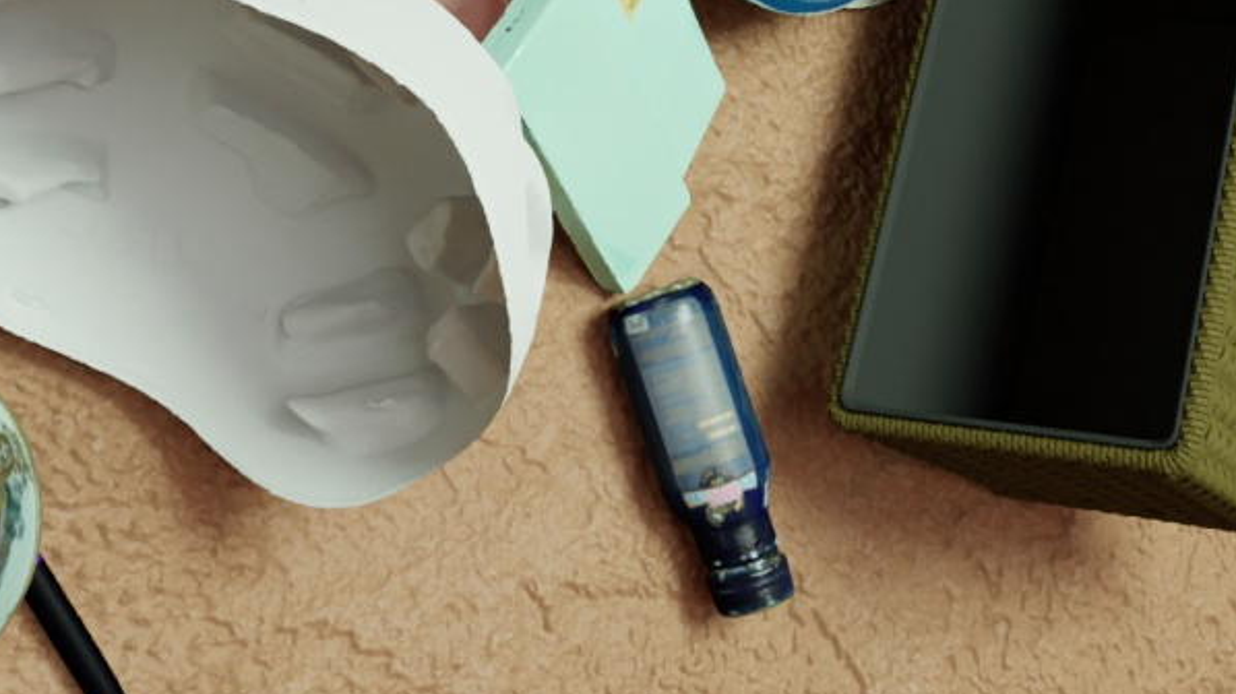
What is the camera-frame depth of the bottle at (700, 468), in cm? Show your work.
Edges: (652, 293), (760, 612)
Real size across the view ≈ 16.3 cm
Apparent size = √((760 - 652)² + (612 - 293)²) = 337 px
Focal length ≈ 1900 px
Distance from the camera = focal length · real size / apparent size = 1900 · 16.3 / 337 = 91.9 cm
